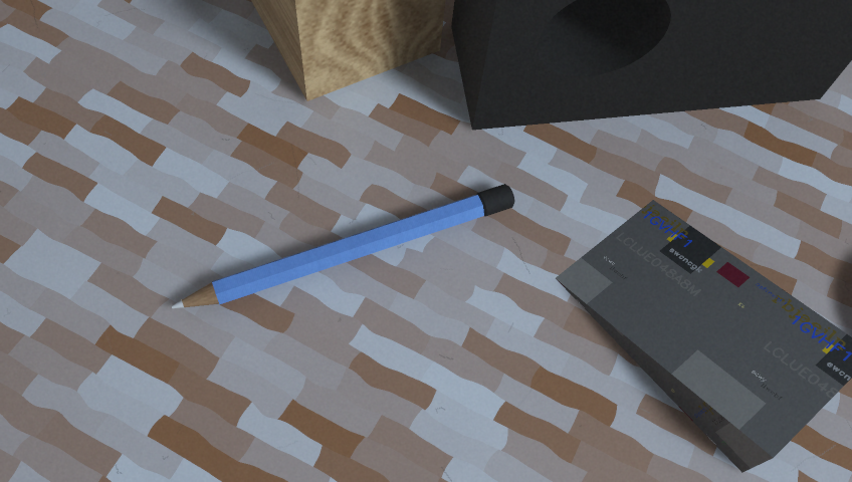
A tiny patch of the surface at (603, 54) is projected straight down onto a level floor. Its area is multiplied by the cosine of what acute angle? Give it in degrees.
~19 degrees

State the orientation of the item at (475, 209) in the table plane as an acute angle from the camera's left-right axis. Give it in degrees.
~22 degrees

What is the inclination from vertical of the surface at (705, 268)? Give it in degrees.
~75 degrees

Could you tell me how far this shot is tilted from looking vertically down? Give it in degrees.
~26 degrees

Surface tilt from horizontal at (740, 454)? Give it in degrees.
~90 degrees

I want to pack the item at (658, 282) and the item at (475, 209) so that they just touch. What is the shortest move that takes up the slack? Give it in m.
~0.031m

